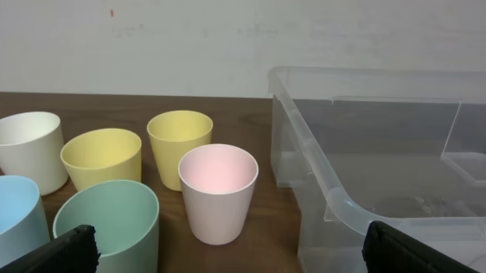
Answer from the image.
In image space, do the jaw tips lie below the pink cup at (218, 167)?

Yes

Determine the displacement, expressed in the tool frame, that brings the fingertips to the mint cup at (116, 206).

Left by 3.8in; down by 3.7in; forward by 5.1in

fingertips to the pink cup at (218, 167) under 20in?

Yes

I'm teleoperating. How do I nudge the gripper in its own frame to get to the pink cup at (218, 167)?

Left by 0.3in; down by 3.5in; forward by 7.5in

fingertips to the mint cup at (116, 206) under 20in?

Yes

